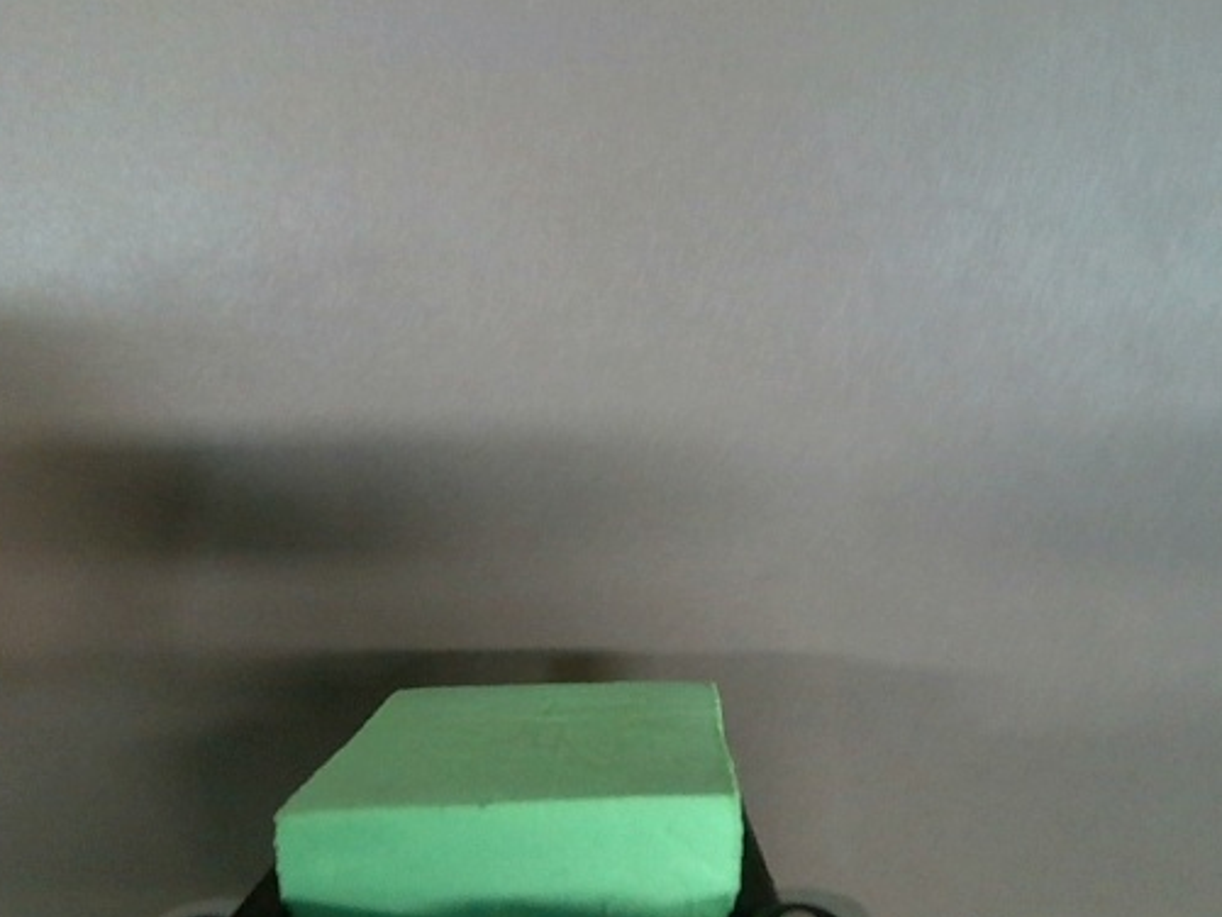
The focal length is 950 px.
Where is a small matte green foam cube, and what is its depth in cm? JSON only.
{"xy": [508, 867], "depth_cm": 11.3}
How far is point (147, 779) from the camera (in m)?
0.23
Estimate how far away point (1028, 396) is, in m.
0.20
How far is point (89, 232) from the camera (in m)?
0.22
